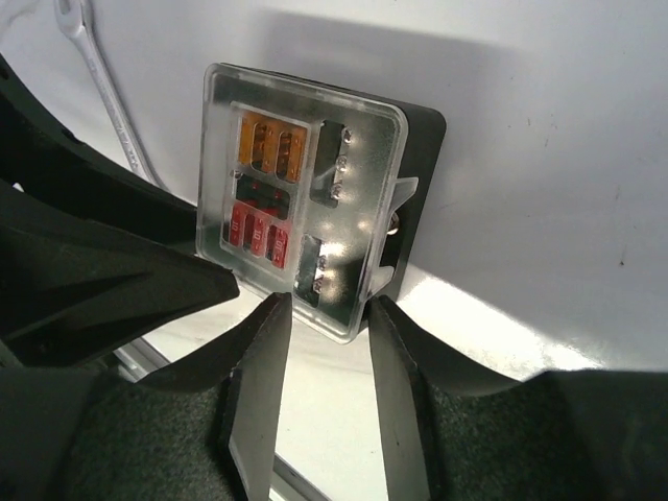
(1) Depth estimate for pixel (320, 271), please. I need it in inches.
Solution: 5.8 inches
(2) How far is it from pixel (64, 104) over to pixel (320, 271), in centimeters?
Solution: 25.9 centimeters
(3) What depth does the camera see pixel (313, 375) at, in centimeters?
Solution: 22.2 centimeters
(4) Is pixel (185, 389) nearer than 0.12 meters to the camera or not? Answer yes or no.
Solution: yes
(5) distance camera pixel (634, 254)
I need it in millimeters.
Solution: 133 millimeters
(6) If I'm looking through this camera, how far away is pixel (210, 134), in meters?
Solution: 0.160 meters
